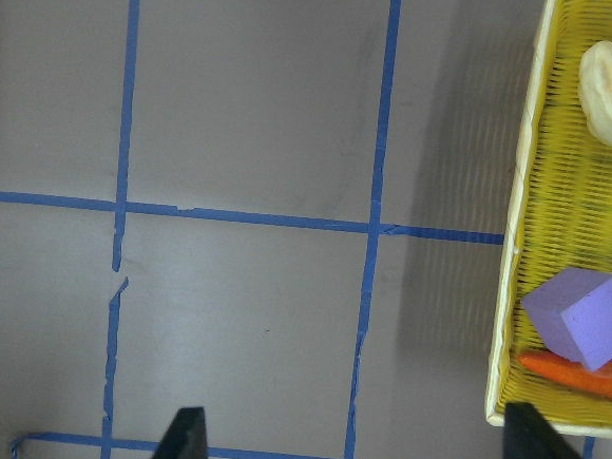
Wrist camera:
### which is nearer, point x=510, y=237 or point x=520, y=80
Point x=510, y=237.

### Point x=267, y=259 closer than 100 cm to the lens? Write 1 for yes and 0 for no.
1

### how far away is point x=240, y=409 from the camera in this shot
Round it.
49 cm.

